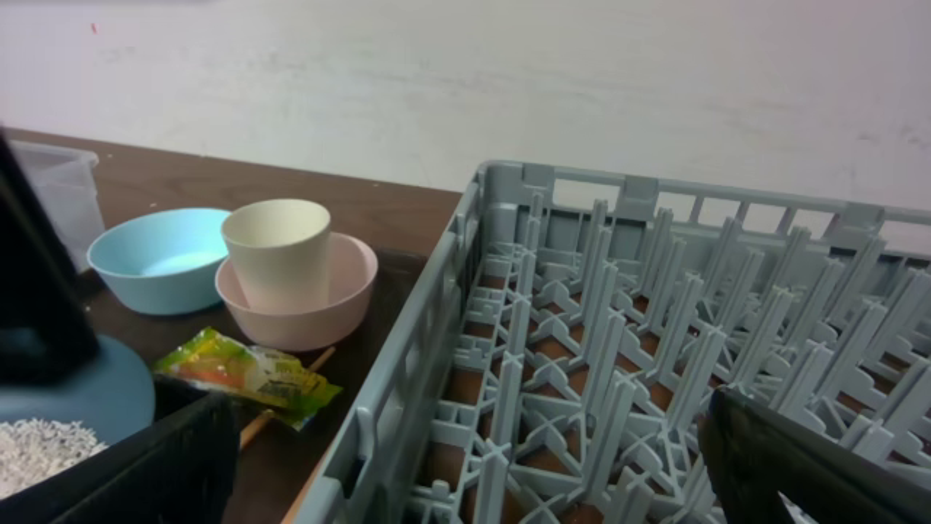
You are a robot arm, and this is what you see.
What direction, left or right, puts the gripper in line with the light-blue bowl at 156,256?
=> Left.
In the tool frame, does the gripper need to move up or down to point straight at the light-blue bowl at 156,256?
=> Down.
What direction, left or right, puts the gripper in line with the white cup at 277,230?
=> Left.
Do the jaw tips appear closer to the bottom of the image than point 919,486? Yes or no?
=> No.
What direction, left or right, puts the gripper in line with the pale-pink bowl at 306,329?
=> Left.
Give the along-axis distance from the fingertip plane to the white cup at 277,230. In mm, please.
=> 263 millimetres.
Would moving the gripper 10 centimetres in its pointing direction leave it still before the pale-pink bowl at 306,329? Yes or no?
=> Yes.
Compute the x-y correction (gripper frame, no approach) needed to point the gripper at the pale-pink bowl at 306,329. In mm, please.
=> 109 millimetres to the left, then 108 millimetres down.
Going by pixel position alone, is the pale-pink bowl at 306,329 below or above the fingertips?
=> Above.
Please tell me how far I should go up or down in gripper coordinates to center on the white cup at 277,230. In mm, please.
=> 58 millimetres down.
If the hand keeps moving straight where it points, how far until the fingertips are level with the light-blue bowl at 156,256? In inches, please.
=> 12.5 inches.
